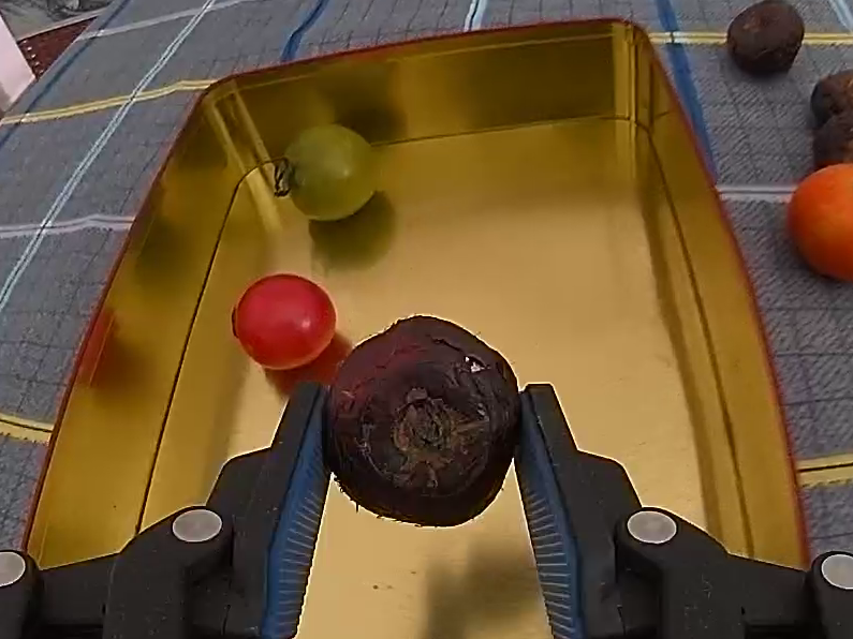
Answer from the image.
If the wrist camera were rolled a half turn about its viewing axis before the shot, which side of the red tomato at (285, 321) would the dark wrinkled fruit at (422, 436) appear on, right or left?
left

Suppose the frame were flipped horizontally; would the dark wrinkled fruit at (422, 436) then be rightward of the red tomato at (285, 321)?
no

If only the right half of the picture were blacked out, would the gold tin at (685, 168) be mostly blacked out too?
yes

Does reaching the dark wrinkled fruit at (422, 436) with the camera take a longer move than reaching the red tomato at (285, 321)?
no

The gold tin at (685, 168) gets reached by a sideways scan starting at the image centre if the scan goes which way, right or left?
right

